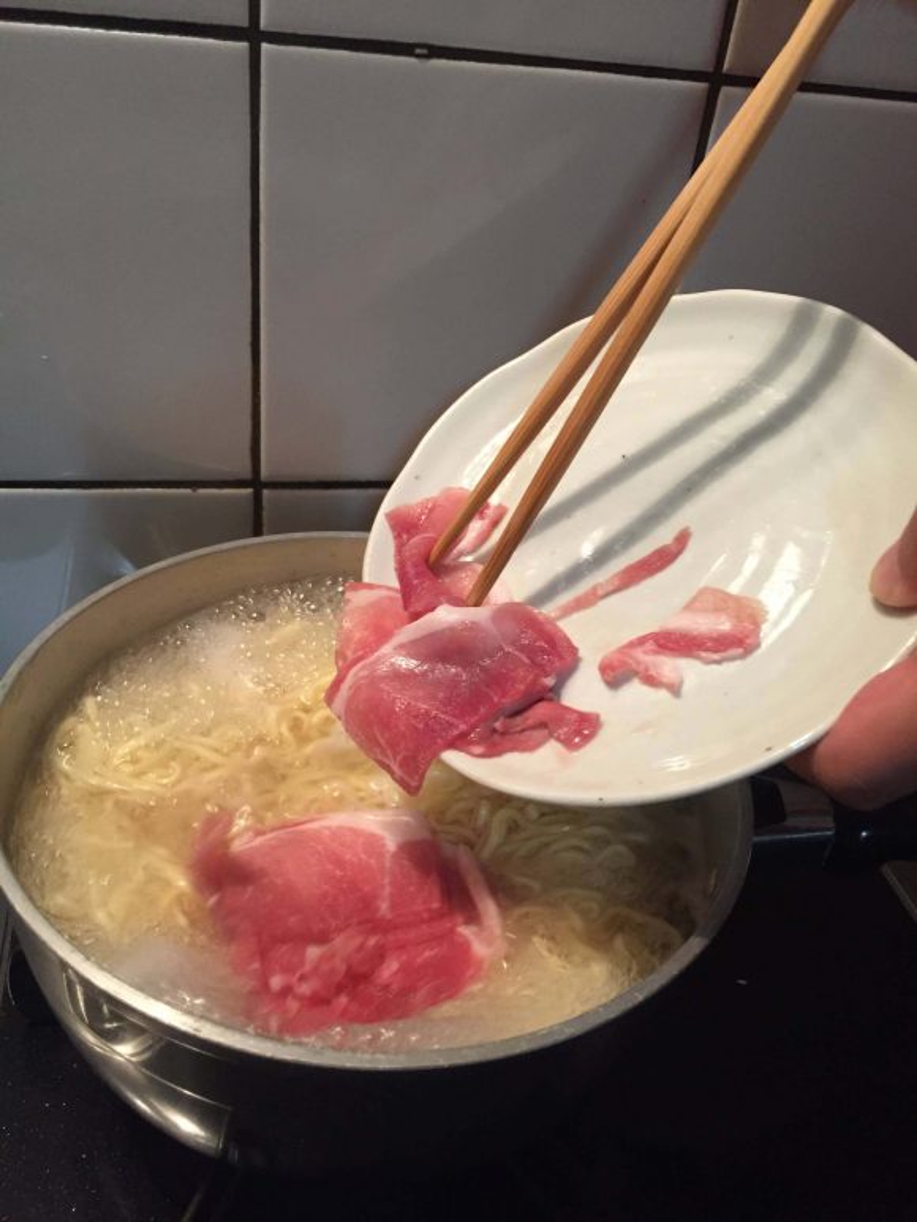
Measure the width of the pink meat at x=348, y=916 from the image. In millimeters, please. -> About 75 mm across.
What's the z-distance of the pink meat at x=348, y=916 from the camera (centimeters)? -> Somewhere near 42.0 cm.
